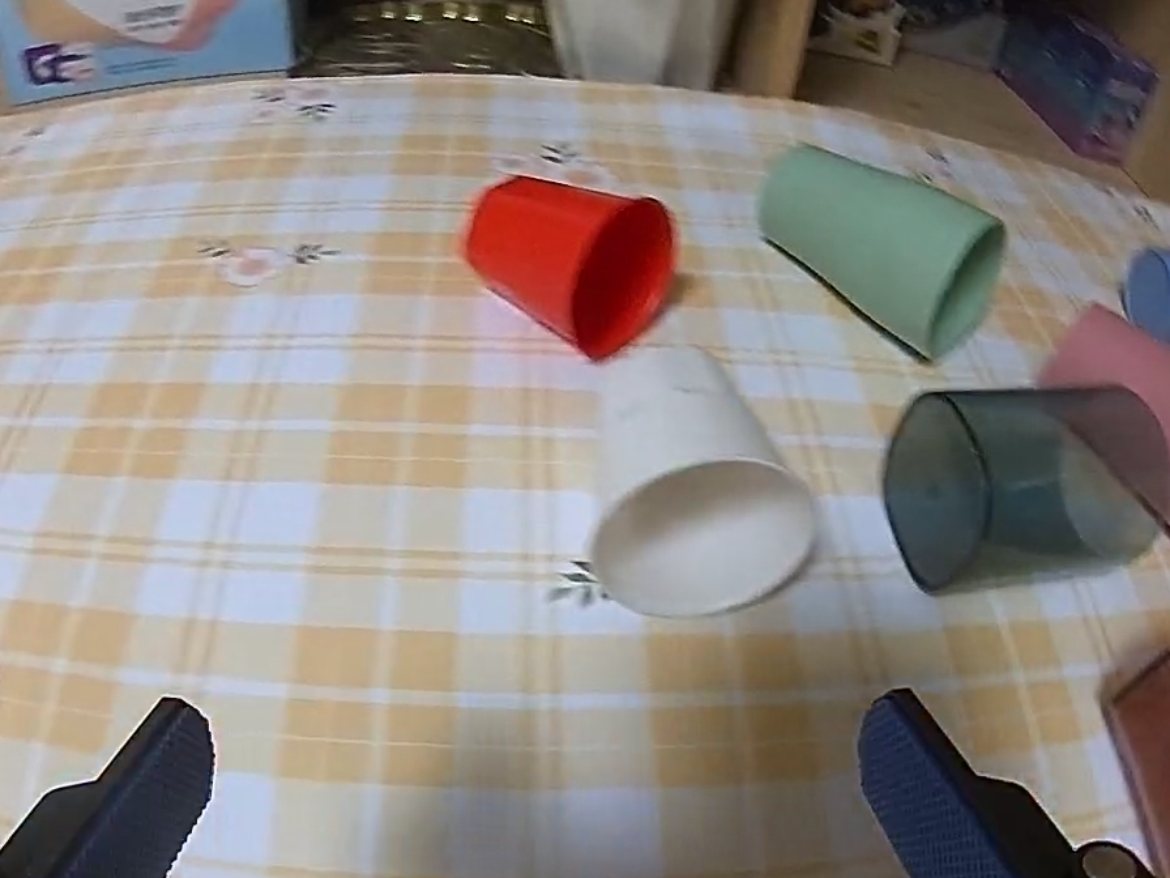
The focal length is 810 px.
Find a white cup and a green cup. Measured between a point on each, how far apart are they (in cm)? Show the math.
White cup: at (707, 523), depth ≈ 22.5 cm
Green cup: at (910, 251), depth ≈ 29.4 cm
Offset across the image ≈ 14.7 cm
Depth offset = 29.4 - 22.5 = 6.9 cm
Total distance = √(offset across the image² + depth offset²) = √(14.7² + 6.9²) = 16.2 cm
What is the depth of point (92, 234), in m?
0.362
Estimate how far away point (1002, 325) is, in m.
0.356
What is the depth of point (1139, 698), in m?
0.199
